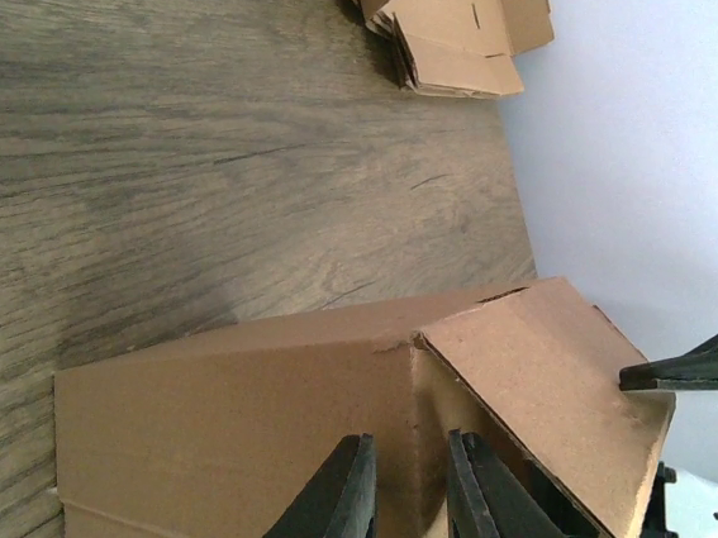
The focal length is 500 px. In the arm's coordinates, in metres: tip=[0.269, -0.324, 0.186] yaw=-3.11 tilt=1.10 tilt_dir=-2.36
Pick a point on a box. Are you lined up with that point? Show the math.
Box: at (191, 438)
Where the gripper would land if lowered straight down: (305, 453)
Error right in the image ≈ 0.002 m
Error up in the image ≈ 0.001 m
Image right, in the arm's axes = (cos(yaw), sin(yaw)) = (cos(-3.11), sin(-3.11)) = (-1.000, -0.032)
Image up, in the arm's axes = (-sin(yaw), cos(yaw)) = (0.032, -1.000)
Move = error right · image right + error up · image up = 0.002 · (-1.000, -0.032) + 0.001 · (0.032, -1.000) = (-0.002, -0.001) m
Target = tip + move = (0.269, -0.324) + (-0.002, -0.001) = (0.267, -0.325) m
Length of the move = √((-0.002)² + (-0.001)²) = 0.002 m
Lined up (within 0.02 m)? 0.002 < 0.02, so yes
